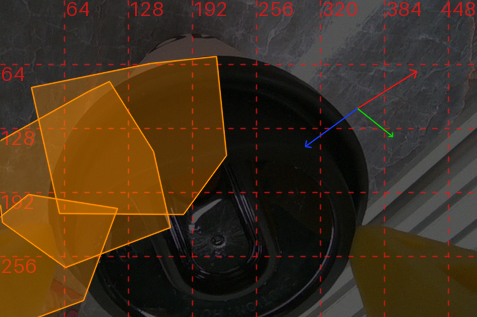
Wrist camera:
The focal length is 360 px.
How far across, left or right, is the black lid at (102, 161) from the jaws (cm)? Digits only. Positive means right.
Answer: -2.4
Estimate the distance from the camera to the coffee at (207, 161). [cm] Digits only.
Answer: 7.3
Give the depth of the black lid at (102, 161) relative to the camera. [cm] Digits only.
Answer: 8.6
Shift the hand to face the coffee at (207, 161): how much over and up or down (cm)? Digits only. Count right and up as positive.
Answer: [0.1, 3.0]
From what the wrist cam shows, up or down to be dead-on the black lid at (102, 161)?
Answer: up
